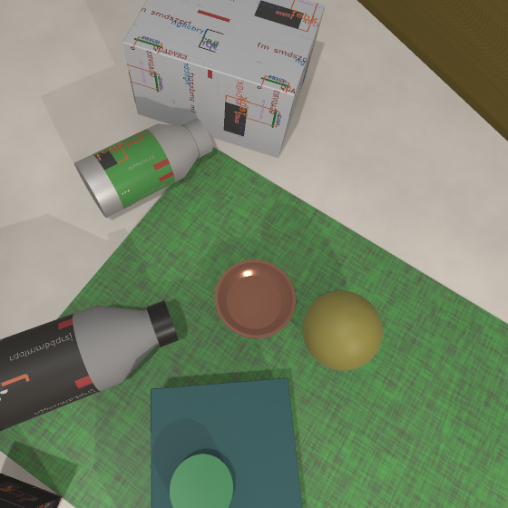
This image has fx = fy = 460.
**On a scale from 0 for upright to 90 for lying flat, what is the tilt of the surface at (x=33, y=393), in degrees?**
50

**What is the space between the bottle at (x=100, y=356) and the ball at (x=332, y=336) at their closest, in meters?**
0.088

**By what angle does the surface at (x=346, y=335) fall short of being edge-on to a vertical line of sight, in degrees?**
68

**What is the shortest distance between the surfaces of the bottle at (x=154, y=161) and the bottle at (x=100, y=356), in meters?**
0.074

